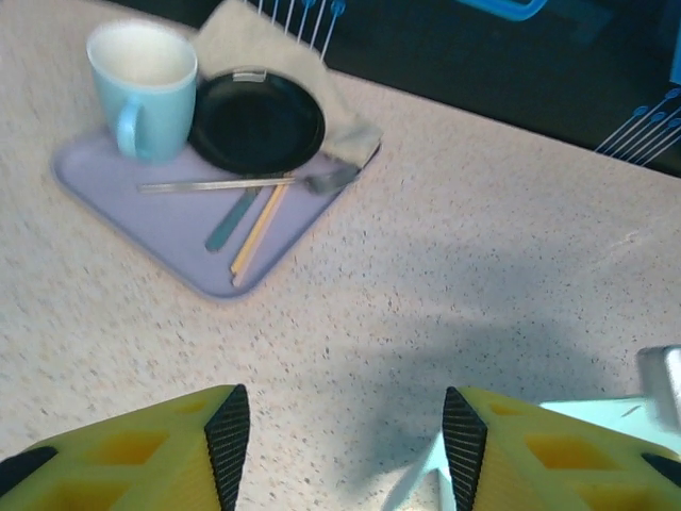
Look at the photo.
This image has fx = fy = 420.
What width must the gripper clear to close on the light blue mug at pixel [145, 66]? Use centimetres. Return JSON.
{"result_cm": 7.9}
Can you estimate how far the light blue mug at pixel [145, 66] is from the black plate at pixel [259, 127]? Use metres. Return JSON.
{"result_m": 0.129}
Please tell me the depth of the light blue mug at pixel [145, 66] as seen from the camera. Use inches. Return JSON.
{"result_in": 14.1}
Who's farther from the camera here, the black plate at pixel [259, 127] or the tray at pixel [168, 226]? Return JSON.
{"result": "black plate"}
